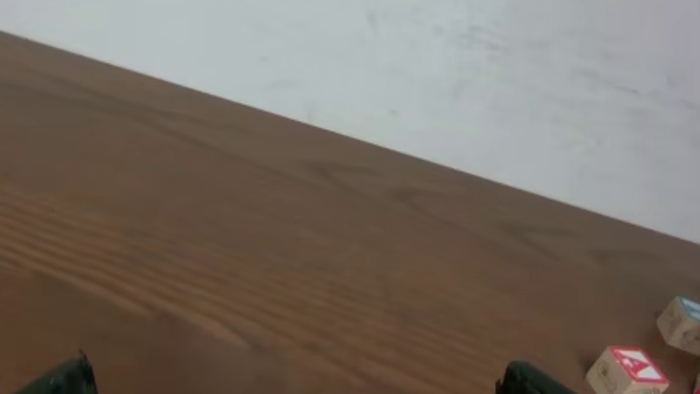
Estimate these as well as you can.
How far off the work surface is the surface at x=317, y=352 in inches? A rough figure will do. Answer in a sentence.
It's 0 inches up.
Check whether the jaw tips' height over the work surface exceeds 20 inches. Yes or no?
No.
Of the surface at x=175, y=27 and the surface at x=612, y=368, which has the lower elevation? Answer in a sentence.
It's the surface at x=612, y=368.
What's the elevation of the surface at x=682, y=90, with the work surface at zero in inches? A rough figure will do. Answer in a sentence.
Its height is 6 inches.
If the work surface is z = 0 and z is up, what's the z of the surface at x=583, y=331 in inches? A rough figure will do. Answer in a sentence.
It's 0 inches up.
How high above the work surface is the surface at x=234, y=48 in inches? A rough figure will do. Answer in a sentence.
Its height is 2 inches.
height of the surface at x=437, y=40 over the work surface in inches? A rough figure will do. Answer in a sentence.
Its height is 5 inches.
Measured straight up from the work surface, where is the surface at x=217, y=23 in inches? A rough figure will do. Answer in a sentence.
Its height is 3 inches.
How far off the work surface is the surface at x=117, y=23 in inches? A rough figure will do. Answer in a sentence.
Its height is 2 inches.
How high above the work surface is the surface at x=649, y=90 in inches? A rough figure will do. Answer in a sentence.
It's 6 inches up.
